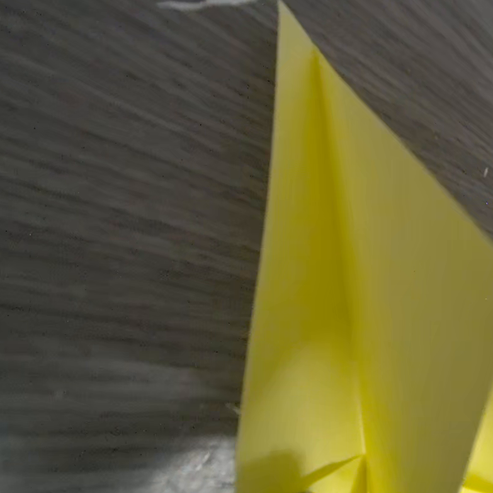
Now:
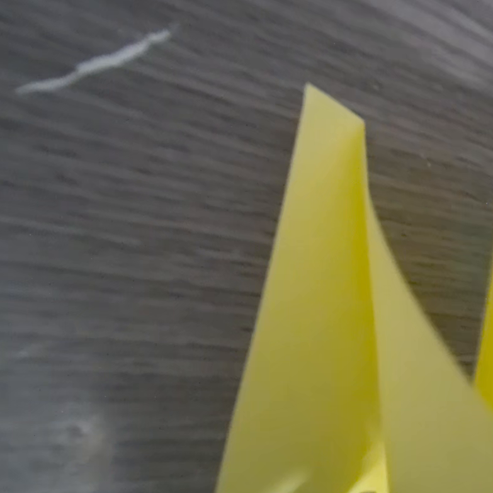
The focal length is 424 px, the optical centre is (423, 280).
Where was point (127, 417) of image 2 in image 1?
[181, 303]
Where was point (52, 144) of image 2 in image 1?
[174, 53]
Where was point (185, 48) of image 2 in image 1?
[285, 5]
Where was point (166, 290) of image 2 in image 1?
[235, 195]
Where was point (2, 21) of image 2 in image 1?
out of view
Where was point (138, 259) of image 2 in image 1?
[219, 163]
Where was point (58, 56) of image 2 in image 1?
out of view
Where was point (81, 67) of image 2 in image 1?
out of view
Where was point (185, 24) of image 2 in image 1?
out of view
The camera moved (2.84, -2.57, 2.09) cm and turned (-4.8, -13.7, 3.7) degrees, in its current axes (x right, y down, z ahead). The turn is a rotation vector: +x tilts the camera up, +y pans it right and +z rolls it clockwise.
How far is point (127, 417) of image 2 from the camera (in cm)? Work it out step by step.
Match in image 1: (181, 303)
Lens distortion: small, but non-square pixels can throw off triangulation
Depth ≈ 8.2 cm
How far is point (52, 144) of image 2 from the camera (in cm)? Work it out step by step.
Match in image 1: (174, 53)
Lens distortion: small, but non-square pixels can throw off triangulation
Depth ≈ 6.7 cm
